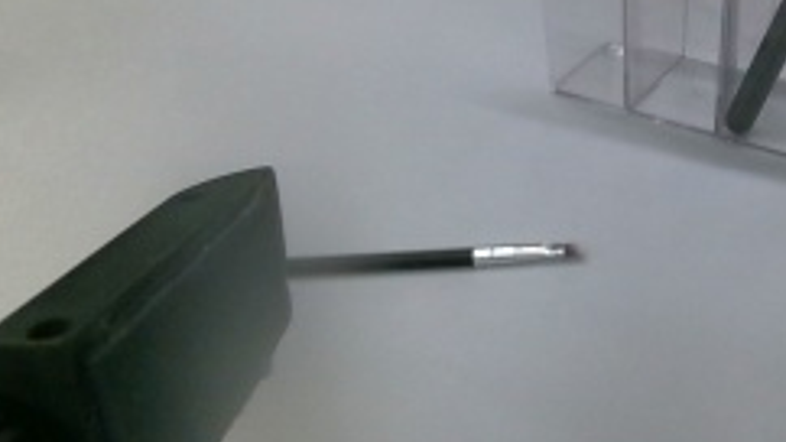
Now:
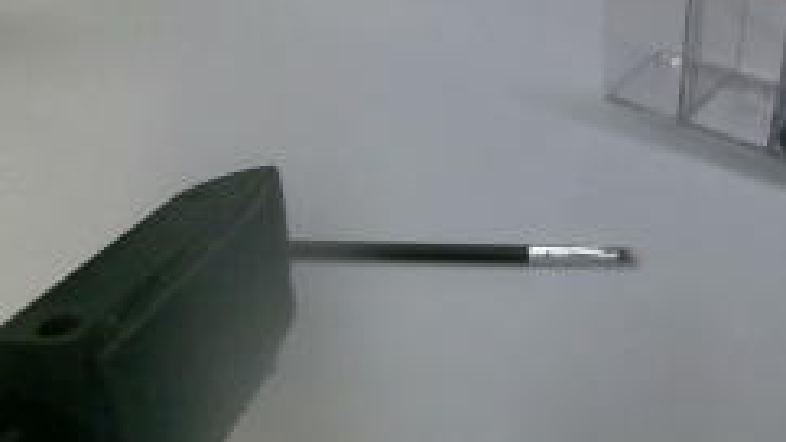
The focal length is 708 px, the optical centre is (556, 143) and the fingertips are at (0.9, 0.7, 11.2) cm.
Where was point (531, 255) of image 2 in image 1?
[475, 257]
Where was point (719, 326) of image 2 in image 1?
[672, 316]
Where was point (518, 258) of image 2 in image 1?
[467, 261]
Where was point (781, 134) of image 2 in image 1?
[727, 117]
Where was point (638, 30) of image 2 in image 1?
[579, 22]
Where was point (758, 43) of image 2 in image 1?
[704, 27]
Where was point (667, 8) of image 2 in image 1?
out of view
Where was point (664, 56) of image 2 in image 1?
[612, 47]
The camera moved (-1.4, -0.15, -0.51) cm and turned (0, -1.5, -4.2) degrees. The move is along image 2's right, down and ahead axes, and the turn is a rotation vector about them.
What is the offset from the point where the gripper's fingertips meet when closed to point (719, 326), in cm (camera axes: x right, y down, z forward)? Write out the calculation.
Match in image 1: (672, 316)
Lens distortion: small
With the camera's turn undone = (672, 316) rotated by (0, 1.5, 4.2) degrees = (678, 326)
Parallax in x = 678 - 719 = -41 px
Pixels from centre = 678 - 556 = 122 px
Depth = (focal length * move right - pixels from centre * move ahead) / parallax = (708 * (-1.4) - 122 * (-0.51)) / (-41) = (-991.2 - (-62.22)) / (-41) = -928.98 / (-41) = 22.7 cm
Right of the camera = (x - centre x) * depth / focal length = (719 - 556) * 22.7 / 708 = 5.2 cm
Down from the camera = (y - centre y) * depth / focal length = (326 - 143) * 22.7 / 708 = 5.9 cm
From the fingertips = (right, down, depth) - fingertips = (5.2, 5.9, 22.7) - (0.9, 0.7, 11.2) = (4.3, 5.2, 11.5) cm
Would closing now pinch that exact spot? no
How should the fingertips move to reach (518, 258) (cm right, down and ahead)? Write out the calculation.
Match in image 1: (467, 261)
Lens distortion: small
With the camera's turn undone = (467, 261) rotated by (0, 1.5, 4.2) degrees = (477, 254)
Parallax in x = 477 - 518 = -41 px
Pixels from centre = 477 - 556 = -79 px
Depth = (focal length * move right - pixels from centre * move ahead) / parallax = (708 * (-1.4) - (-79) * (-0.51)) / (-41) = (-991.2 - 40.29) / (-41) = -1031.49 / (-41) = 25.2 cm
Right of the camera = (x - centre x) * depth / focal length = (518 - 556) * 25.2 / 708 = -1.4 cm
Down from the camera = (y - centre y) * depth / focal length = (258 - 143) * 25.2 / 708 = 4.1 cm
From the fingertips = (right, down, depth) - fingertips = (-1.4, 4.1, 25.2) - (0.9, 0.7, 11.2) = (-2.3, 3.4, 14.0) cm
Would closing now pinch that exact spot? no
